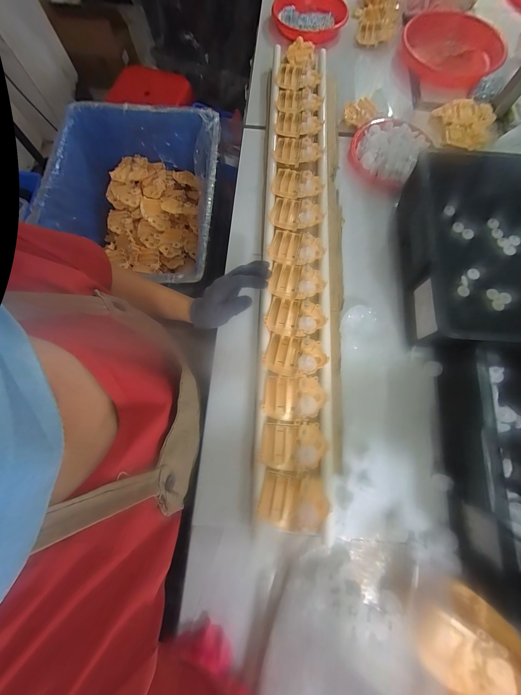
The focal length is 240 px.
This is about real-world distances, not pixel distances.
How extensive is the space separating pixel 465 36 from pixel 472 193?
625mm

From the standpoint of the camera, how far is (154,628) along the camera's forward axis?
0.509 feet

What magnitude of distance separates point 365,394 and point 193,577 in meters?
0.390

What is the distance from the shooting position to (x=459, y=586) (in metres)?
0.330

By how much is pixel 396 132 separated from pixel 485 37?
20.28 inches

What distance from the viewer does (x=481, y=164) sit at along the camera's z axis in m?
0.436

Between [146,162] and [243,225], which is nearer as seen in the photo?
[243,225]

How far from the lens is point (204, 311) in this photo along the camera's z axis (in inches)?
16.38

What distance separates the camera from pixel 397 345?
43.5 cm

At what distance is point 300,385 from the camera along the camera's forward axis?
1.259 ft

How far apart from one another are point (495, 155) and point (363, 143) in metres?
0.253

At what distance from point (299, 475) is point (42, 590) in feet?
0.974

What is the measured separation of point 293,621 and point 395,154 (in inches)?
32.07

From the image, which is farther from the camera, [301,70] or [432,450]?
[301,70]

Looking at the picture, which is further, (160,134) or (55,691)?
(160,134)

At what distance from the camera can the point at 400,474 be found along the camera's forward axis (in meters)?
0.382

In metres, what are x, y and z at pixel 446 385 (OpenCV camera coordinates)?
(0.318, 0.065, 0.411)

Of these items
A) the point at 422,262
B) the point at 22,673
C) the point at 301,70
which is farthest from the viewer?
the point at 301,70

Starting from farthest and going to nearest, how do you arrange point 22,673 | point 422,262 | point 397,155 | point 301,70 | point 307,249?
point 301,70 > point 397,155 > point 307,249 > point 422,262 > point 22,673

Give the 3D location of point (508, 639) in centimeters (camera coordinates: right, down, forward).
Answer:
(32.2, 37.8, 31.2)

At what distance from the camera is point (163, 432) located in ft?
0.745

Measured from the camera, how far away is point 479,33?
667 millimetres

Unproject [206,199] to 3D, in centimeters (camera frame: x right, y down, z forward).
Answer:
(-13.6, -37.3, 60.7)
